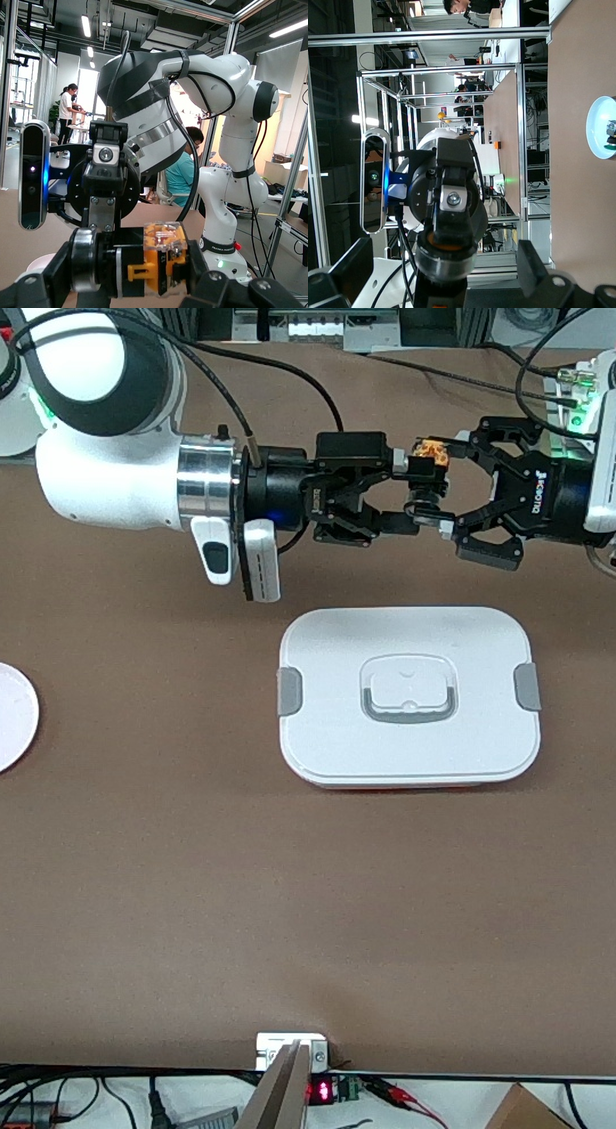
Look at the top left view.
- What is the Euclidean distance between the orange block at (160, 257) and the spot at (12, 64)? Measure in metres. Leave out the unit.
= 1.411
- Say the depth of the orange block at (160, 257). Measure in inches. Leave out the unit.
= 5.0
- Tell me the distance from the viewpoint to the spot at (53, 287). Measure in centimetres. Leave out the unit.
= 11.7
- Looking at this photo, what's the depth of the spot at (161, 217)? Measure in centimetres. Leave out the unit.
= 139.0
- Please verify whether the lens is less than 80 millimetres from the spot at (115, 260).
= no
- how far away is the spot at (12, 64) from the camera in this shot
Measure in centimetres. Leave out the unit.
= 123.2
